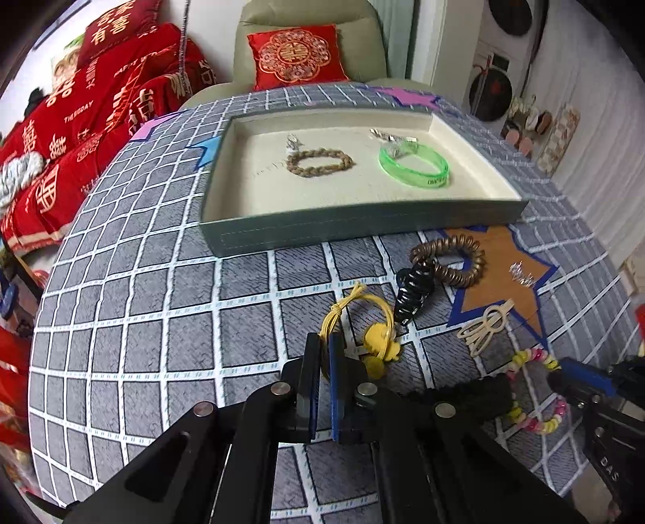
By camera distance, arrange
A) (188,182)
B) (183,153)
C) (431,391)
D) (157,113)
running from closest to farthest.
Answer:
(431,391) → (188,182) → (183,153) → (157,113)

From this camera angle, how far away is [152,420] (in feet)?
0.340

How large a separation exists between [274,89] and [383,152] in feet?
1.293

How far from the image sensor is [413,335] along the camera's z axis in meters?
0.140

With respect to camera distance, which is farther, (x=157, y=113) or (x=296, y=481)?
(x=157, y=113)

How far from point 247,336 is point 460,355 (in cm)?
13.1

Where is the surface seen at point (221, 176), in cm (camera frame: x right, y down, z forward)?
(-9.4, -8.9, 19.7)

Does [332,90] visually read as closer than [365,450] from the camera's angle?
No

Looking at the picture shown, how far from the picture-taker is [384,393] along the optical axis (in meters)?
0.072

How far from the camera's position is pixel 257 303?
0.493ft

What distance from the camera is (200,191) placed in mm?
215

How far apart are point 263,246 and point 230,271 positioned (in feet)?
0.096

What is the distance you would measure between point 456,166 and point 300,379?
29.7 cm

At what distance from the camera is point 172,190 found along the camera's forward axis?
0.721 ft

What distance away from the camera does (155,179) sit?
23.4 centimetres

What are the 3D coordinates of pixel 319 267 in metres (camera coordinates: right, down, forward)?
(-0.004, -0.006, 0.167)

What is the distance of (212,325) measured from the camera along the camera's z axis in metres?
0.141

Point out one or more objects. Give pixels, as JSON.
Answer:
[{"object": "yellow cord hair tie", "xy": [363, 322]}]
